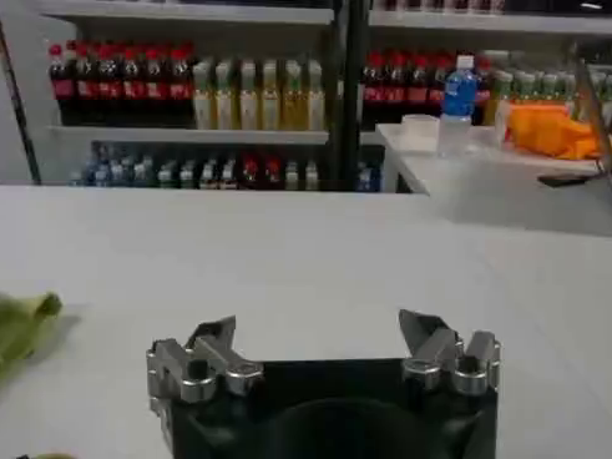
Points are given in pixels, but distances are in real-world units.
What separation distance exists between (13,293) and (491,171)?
2.626ft

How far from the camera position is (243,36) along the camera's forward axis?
1.530m

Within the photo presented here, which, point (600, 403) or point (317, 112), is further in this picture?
point (317, 112)

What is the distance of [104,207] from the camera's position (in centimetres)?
60.1

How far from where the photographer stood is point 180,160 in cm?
154.7

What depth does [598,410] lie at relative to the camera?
0.950 feet

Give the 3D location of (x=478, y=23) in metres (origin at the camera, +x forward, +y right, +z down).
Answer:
(1.257, 0.525, -0.629)

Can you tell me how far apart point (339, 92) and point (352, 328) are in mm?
980

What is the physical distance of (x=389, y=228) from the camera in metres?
0.560

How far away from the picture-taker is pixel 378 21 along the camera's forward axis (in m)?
1.226

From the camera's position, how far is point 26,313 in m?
0.332

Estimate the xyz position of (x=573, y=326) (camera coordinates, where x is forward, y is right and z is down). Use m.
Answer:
(0.378, 0.250, 0.090)

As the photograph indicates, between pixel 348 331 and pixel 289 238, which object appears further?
pixel 289 238

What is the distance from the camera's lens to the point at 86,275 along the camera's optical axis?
0.438m

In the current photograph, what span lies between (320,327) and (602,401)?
22.2 cm

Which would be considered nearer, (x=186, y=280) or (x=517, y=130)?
(x=186, y=280)

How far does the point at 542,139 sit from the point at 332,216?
621 mm

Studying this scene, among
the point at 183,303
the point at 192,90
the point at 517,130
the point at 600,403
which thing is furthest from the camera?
the point at 192,90

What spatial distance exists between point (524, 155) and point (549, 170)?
11.4cm

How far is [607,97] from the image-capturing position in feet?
4.449

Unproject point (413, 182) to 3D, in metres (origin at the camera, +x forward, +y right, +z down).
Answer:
(0.785, 0.204, -0.089)

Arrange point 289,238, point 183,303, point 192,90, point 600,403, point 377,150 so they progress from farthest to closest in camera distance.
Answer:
point 377,150 → point 192,90 → point 289,238 → point 183,303 → point 600,403

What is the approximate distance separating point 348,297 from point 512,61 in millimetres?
1567
